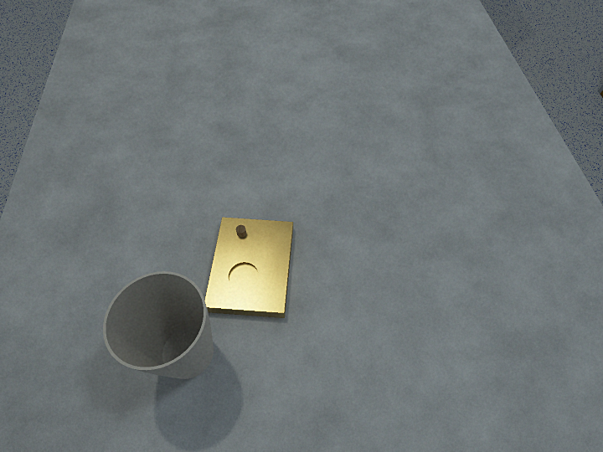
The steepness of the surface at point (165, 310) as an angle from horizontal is 82°.
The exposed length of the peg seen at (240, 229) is 0.4 in.
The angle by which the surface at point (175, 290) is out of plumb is 7°.
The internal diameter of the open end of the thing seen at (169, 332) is 3.0 in.
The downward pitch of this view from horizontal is 59°.
